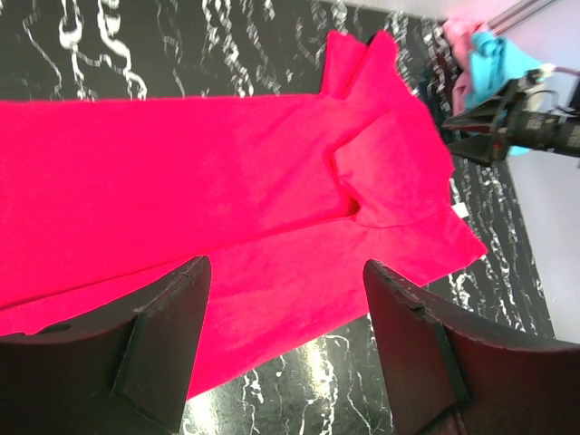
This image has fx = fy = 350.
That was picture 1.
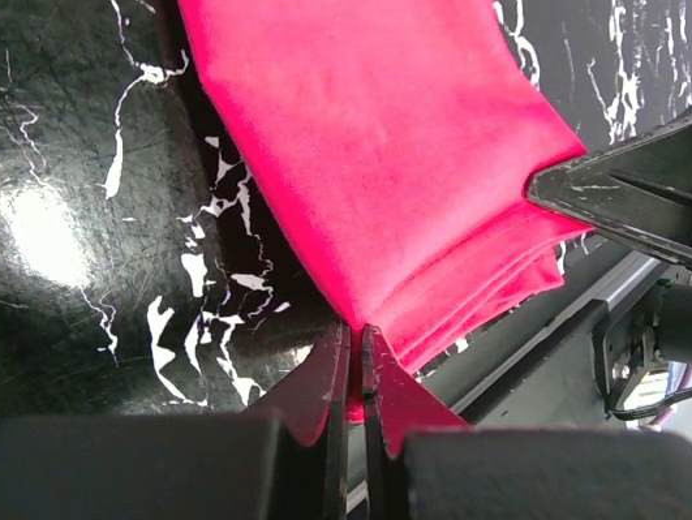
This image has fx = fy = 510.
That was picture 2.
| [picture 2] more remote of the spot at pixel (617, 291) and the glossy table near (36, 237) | the spot at pixel (617, 291) |
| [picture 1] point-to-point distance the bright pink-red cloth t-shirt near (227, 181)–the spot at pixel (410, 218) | 297 mm |
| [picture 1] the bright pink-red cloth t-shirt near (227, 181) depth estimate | 418 mm |
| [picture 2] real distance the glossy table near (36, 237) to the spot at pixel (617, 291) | 371 mm |
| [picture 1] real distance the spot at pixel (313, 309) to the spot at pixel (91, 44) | 389 mm |
